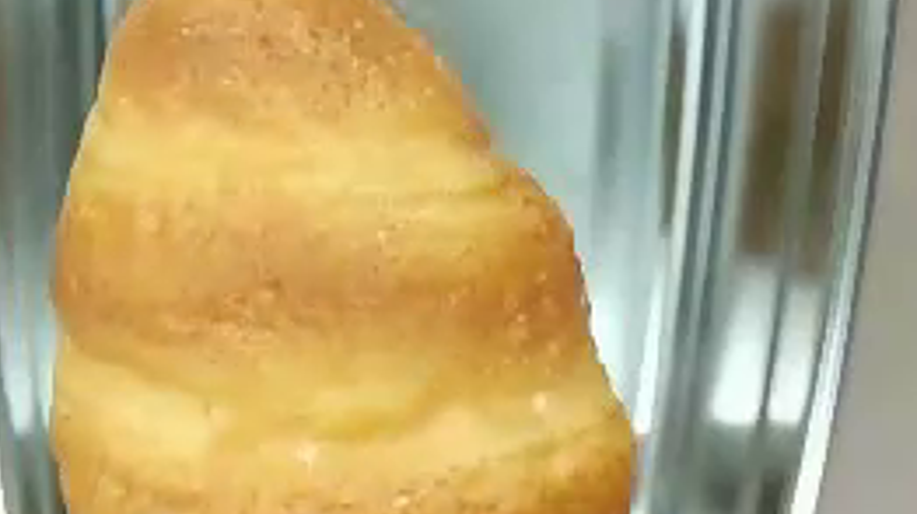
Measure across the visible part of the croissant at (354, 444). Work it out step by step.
Physical size ~ 4.8 cm
Opposite edges: (65, 501), (615, 394)
Apparent size = sqrt((615 - 65)**2 + (501 - 394)**2) = 560 px
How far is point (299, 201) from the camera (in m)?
0.10
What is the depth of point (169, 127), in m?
0.10
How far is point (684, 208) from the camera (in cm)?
22.2
